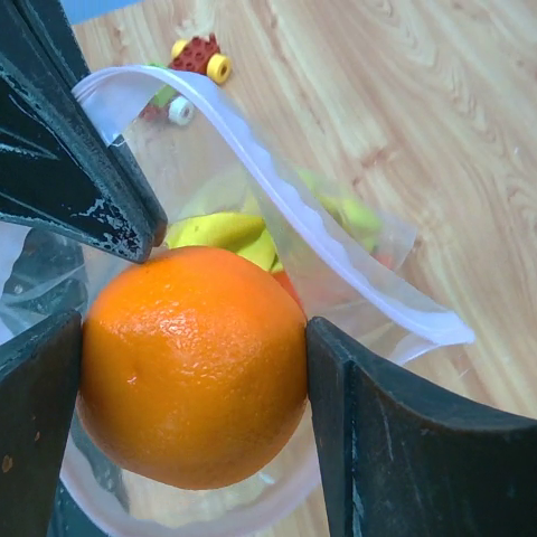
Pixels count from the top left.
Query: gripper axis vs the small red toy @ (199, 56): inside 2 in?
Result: no
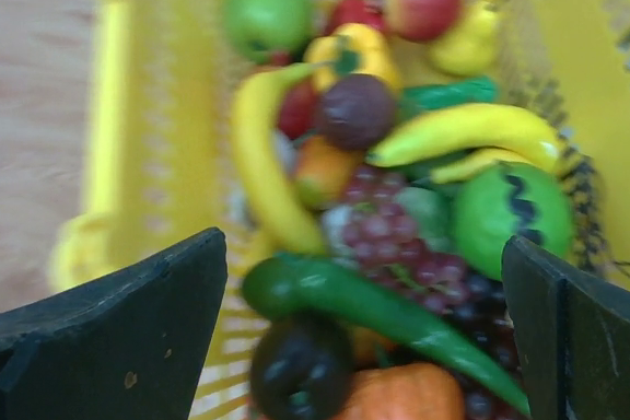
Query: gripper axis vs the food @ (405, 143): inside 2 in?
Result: no
